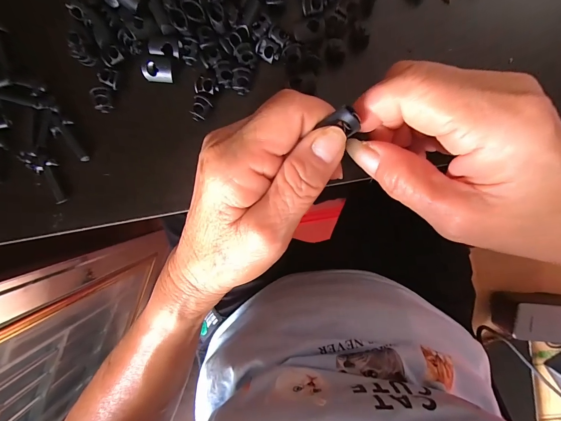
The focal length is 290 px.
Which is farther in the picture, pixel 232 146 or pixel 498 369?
pixel 498 369

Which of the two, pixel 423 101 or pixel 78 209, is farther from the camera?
pixel 78 209

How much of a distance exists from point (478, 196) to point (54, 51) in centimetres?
28.5

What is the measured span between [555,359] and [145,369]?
0.582 metres

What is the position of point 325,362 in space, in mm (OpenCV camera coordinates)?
(39, 132, 249)

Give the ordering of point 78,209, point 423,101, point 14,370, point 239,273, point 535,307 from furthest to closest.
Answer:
point 14,370 > point 535,307 > point 78,209 > point 239,273 > point 423,101

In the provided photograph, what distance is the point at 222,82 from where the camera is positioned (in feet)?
0.617

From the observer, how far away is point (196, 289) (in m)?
0.161

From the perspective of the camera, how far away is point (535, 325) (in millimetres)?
394

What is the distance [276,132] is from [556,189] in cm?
11.1

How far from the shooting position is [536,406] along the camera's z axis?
1.498 ft

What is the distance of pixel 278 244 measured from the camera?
0.435ft

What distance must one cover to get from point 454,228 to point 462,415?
0.147 m

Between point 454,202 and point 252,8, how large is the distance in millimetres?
165

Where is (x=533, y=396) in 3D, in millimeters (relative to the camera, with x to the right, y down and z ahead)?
(393, 290, 449)

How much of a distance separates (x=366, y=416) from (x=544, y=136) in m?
0.184

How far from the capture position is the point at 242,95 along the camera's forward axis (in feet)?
0.628

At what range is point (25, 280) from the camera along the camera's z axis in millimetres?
407

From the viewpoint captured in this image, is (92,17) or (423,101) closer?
(423,101)

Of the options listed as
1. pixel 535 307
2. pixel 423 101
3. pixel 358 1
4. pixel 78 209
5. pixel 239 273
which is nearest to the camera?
pixel 423 101

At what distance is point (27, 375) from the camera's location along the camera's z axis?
510mm

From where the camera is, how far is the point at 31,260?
590mm

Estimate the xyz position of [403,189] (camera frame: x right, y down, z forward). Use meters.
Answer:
(0.058, -0.010, 0.138)
